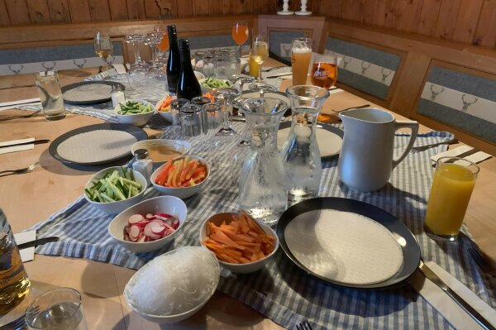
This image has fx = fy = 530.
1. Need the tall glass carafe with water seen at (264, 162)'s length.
23.4 centimeters
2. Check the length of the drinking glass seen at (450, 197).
15.1 centimeters
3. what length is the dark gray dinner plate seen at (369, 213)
26.8 centimeters
